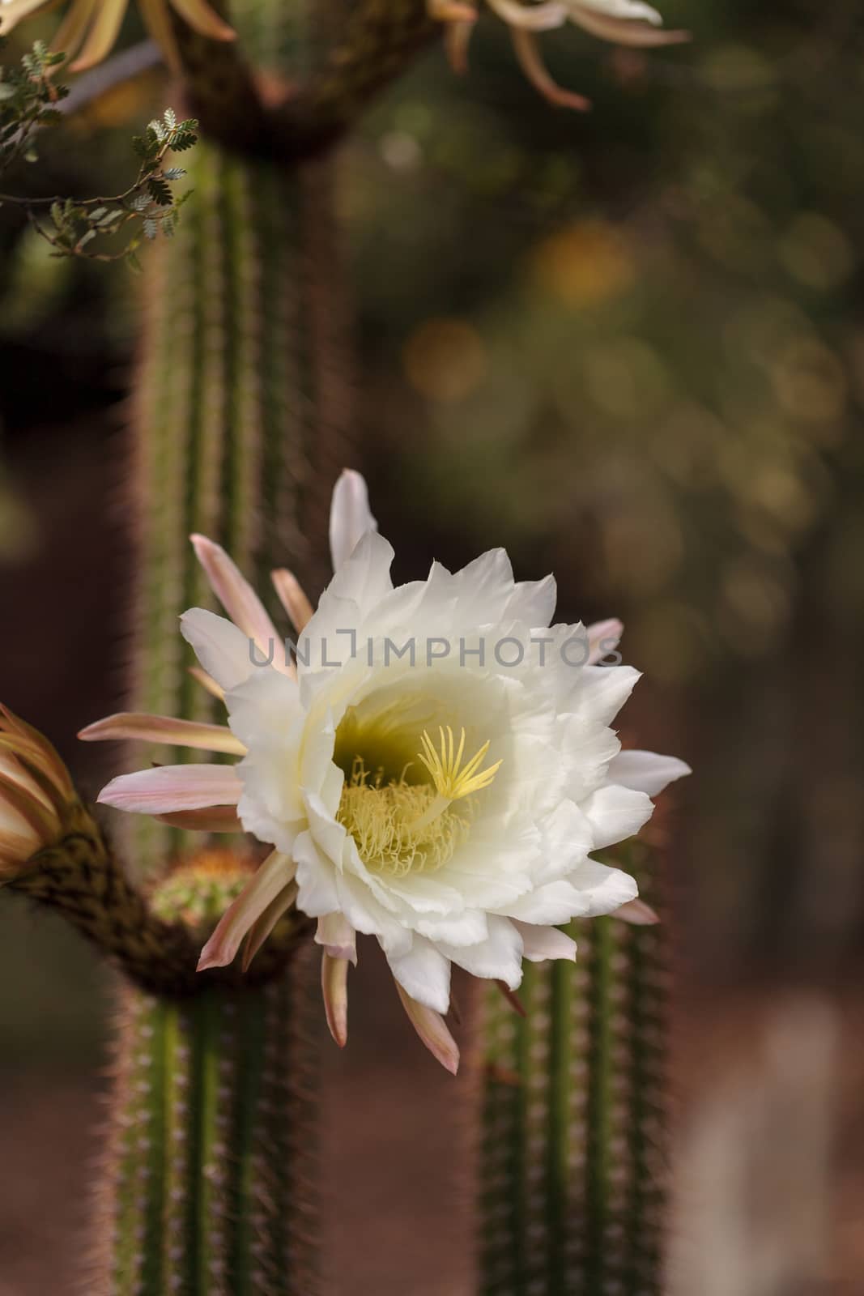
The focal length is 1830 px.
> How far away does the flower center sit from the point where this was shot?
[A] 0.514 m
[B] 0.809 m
A
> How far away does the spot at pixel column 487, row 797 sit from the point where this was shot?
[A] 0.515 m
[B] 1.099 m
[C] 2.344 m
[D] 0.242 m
A
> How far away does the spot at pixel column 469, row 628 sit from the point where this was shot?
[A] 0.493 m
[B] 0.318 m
A
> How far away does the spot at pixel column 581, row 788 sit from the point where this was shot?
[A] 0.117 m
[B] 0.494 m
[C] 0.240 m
B
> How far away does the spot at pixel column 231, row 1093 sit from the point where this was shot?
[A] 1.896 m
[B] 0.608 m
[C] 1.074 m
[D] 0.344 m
B
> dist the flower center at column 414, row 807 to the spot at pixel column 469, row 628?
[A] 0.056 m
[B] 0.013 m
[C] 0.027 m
A
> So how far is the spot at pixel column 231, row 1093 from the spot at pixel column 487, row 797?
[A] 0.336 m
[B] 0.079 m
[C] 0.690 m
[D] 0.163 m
D
